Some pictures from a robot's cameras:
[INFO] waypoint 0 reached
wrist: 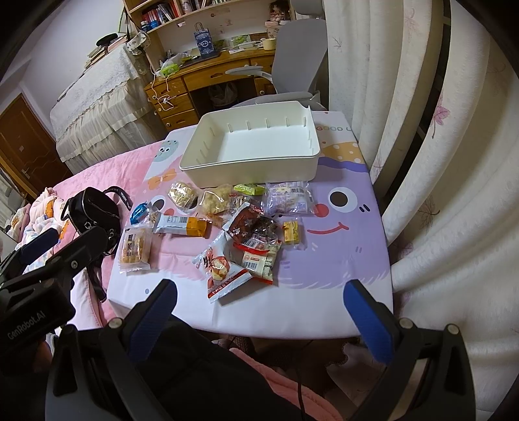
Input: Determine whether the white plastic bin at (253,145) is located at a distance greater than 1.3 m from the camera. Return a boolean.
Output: False
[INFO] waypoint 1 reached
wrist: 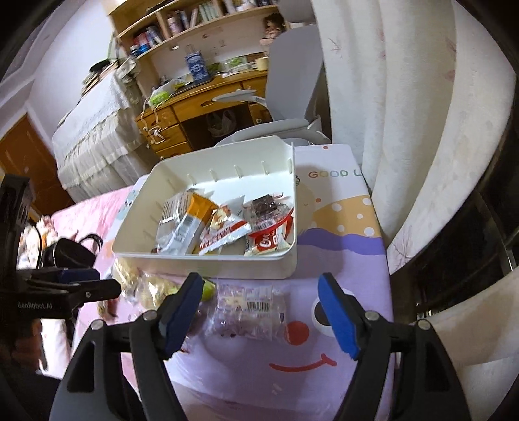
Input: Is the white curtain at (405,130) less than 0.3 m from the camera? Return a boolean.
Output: True
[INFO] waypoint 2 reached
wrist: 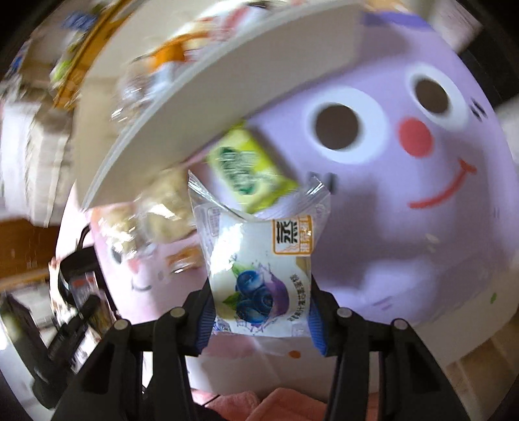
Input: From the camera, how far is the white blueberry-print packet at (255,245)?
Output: 0.081 m
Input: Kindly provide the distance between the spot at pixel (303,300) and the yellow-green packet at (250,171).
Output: 0.090 m
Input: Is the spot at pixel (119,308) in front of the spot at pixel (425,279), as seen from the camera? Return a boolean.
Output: False
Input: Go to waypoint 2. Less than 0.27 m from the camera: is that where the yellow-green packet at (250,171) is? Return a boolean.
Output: True
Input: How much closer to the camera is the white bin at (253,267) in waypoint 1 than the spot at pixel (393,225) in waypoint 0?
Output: 0.091 m
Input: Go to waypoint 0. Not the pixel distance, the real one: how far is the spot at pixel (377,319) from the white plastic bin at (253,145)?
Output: 0.532 m
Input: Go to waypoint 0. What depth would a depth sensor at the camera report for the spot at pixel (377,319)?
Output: 0.071 m
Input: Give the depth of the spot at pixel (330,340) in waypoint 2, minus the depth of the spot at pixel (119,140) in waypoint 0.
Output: -1.292 m
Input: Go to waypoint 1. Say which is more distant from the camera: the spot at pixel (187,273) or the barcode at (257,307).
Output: The spot at pixel (187,273)
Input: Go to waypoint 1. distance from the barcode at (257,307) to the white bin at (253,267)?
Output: 0.048 m
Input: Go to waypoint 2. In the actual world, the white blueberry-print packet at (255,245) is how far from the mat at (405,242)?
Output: 0.109 m
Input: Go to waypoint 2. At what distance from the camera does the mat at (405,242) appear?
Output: 0.113 m
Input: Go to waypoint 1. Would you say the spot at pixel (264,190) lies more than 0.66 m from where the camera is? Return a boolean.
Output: False
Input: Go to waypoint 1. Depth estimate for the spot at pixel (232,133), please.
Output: 1.545 m
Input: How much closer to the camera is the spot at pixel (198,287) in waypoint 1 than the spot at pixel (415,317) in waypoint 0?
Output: 0.170 m
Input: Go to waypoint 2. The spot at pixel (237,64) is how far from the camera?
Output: 0.063 m
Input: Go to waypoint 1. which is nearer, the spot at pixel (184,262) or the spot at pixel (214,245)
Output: The spot at pixel (184,262)
